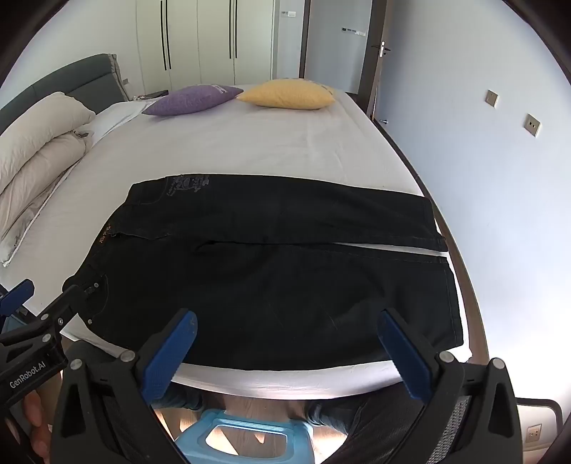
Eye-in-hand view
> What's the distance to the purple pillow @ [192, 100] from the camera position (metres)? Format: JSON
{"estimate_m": 0.77}
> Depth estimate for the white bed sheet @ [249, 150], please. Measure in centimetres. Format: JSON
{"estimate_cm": 59}
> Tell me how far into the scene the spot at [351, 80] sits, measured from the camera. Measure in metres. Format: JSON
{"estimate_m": 2.99}
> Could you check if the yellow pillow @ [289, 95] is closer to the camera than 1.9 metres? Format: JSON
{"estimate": true}
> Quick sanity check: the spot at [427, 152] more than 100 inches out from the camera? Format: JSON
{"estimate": false}
